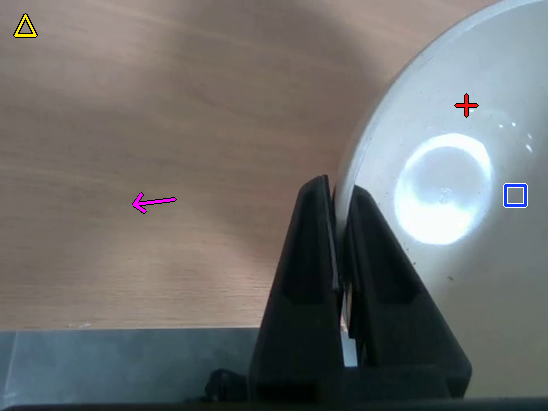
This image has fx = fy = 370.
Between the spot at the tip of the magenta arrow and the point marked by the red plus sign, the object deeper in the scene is the spot at the tip of the magenta arrow.
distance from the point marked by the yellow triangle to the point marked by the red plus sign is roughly 182 millimetres
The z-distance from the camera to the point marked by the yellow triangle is 163 millimetres.
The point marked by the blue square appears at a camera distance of 161 millimetres.
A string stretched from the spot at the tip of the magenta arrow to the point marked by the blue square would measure 171 millimetres.
